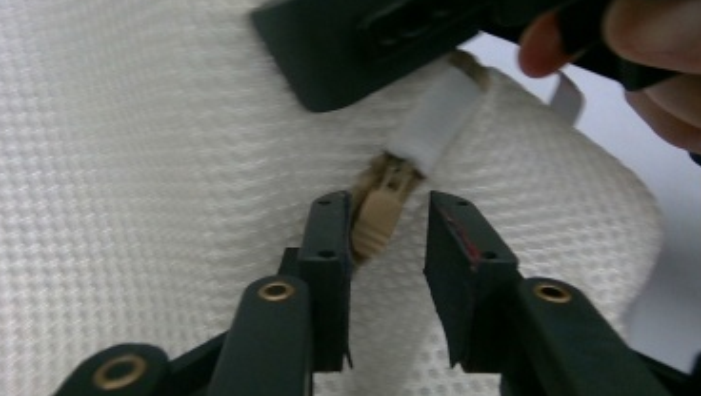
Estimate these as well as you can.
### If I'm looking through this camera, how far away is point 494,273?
2.9 in

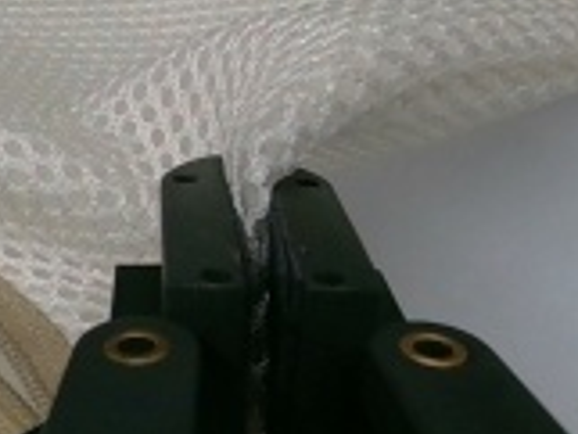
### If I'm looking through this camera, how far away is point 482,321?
6.9 in

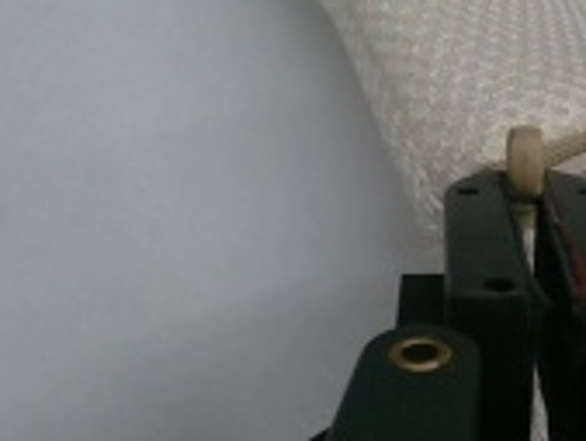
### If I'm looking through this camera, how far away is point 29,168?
6.8 in

